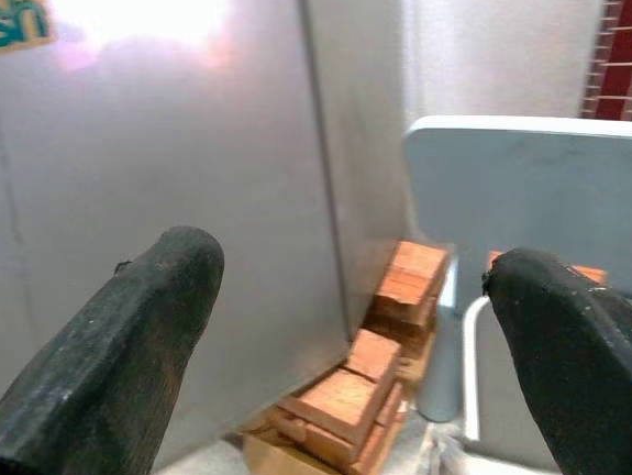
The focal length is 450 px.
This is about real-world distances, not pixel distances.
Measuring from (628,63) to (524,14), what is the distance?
163 millimetres

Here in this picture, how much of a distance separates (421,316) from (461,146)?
1.591 ft

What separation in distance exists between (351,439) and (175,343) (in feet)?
2.319

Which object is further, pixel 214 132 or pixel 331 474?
pixel 331 474

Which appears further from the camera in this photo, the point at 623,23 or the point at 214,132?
the point at 623,23

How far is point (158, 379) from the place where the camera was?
7.3cm

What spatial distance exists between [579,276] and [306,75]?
1.440 feet

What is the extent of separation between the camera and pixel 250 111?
0.446 meters

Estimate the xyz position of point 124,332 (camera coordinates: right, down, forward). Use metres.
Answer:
(-0.028, 0.014, 0.063)

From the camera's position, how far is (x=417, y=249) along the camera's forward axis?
3.141 feet

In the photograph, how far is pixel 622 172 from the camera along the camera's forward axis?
42.2 cm

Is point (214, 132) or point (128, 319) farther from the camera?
point (214, 132)

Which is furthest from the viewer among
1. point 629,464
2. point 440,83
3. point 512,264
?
point 440,83

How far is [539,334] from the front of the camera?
0.270 feet

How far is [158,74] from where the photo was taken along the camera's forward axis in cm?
38.9

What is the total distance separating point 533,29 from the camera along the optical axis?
2.224ft

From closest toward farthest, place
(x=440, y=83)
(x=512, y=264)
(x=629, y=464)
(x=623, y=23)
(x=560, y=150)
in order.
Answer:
(x=629, y=464), (x=512, y=264), (x=560, y=150), (x=623, y=23), (x=440, y=83)

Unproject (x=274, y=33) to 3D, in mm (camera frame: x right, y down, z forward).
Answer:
(-42, -202, 433)

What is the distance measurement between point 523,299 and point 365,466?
78.0 centimetres

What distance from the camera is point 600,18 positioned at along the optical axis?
0.623 m

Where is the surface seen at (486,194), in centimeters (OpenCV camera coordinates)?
(19.4, -5.0, 50.1)

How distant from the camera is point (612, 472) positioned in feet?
0.213

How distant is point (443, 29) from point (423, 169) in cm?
37.2
